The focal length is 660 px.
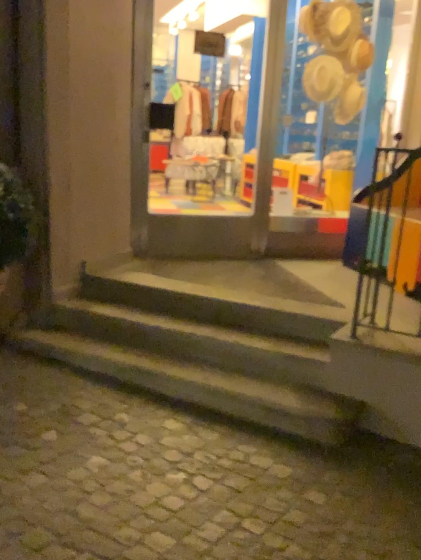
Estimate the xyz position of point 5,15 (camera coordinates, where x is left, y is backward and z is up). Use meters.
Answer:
(1.08, -3.55, 1.38)

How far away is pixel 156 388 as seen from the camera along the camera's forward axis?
3.22 meters

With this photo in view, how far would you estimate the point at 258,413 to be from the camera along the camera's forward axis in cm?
298

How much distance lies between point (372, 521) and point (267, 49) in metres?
3.43

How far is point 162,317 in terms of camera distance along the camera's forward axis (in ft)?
12.2

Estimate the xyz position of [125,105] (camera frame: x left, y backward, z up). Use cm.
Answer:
(53, -422, 110)

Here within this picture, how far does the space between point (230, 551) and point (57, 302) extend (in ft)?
7.20

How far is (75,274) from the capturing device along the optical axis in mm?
4028

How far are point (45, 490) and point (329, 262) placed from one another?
3078 mm

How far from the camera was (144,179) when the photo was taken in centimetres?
470

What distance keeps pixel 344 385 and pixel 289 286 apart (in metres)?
1.08

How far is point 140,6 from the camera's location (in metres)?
4.36

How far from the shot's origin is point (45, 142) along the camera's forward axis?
361 cm

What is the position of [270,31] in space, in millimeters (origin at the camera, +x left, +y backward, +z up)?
(-422, -4731, 1742)

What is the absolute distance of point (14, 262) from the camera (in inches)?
139

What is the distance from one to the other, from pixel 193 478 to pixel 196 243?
2592 millimetres

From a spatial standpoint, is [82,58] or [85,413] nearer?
[85,413]

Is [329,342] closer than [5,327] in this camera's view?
Yes

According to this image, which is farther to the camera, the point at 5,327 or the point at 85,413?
the point at 5,327

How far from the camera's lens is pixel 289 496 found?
2448mm

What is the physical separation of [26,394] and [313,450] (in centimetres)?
135
